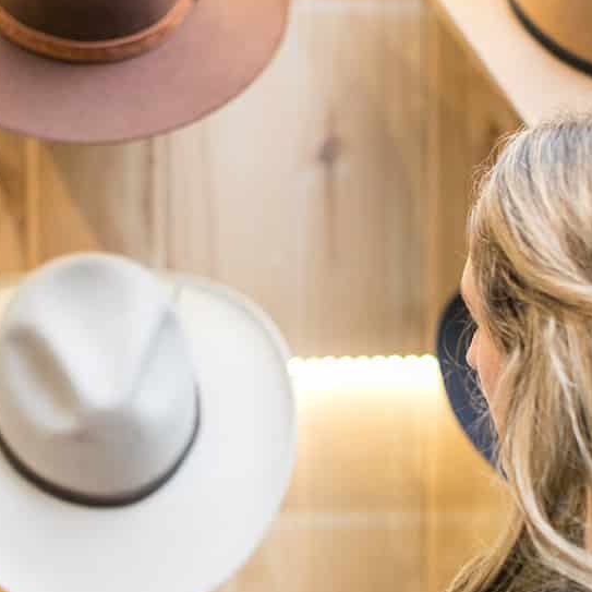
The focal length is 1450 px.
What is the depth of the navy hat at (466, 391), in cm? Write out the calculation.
Opposite edges: (456, 293), (491, 467)
True size ≈ 23.0 cm
Apparent size = √((491 − 456)² + (467 − 293)²) = 177 px
Depth = focal length × true size ÷ apparent size = 1450 × 23.0 ÷ 177 = 188.4 cm
